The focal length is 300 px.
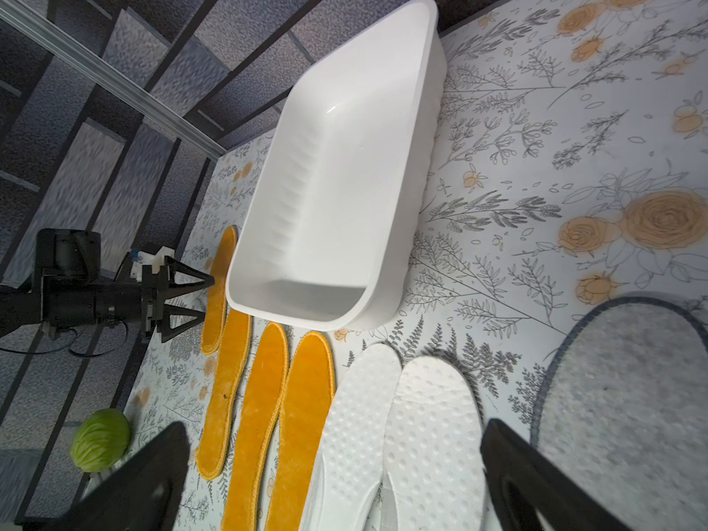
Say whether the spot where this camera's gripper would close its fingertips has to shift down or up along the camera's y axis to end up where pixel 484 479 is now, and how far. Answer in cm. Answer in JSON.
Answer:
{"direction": "down", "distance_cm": 8.1}

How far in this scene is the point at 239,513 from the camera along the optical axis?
31.9cm

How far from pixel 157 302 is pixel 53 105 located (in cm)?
51.9

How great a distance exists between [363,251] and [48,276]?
16.02 inches

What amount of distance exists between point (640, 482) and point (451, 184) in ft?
0.775

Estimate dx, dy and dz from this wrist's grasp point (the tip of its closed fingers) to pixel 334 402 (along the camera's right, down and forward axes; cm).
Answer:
(-1.3, 7.6, 19.8)

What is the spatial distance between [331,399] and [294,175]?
1.007 feet

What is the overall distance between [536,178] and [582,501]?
0.245 m

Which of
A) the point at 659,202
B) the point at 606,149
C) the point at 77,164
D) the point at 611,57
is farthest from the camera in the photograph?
the point at 77,164

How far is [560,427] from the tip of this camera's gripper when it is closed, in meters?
0.170

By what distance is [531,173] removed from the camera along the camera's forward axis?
26.4cm

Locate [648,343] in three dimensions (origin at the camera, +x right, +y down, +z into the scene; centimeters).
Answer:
(16.7, 4.1, 18.2)

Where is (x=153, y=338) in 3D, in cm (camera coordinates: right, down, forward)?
(-46.0, 15.6, 64.5)

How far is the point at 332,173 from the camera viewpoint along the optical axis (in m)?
0.433

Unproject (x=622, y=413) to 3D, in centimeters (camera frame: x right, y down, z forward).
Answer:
(15.0, 7.8, 17.8)

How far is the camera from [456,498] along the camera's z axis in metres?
0.209

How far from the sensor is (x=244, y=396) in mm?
381

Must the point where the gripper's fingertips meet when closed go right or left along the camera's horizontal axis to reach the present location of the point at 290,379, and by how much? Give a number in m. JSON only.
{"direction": "left", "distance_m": 0.068}

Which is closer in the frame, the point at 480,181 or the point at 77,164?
the point at 480,181

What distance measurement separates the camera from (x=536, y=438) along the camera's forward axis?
198 mm

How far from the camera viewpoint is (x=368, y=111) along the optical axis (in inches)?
16.78

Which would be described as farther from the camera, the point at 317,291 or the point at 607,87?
the point at 317,291

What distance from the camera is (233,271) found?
15.08 inches

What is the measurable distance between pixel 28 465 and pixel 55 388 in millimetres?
140

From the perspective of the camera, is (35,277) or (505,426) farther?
(35,277)

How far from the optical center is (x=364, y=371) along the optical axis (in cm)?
29.0

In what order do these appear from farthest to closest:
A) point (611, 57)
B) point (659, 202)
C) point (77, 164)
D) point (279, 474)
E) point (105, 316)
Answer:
point (77, 164), point (105, 316), point (279, 474), point (611, 57), point (659, 202)
